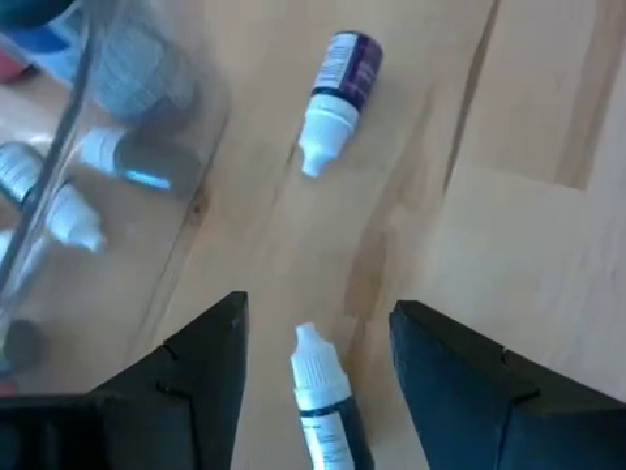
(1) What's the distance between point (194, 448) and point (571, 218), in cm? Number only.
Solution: 15.8
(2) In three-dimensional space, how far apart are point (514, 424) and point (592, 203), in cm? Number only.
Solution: 13.2
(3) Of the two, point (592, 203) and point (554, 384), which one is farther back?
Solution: point (592, 203)
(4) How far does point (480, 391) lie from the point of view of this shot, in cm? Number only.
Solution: 7.0
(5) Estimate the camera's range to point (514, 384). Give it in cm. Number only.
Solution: 6.5
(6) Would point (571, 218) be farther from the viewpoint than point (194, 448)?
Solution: yes
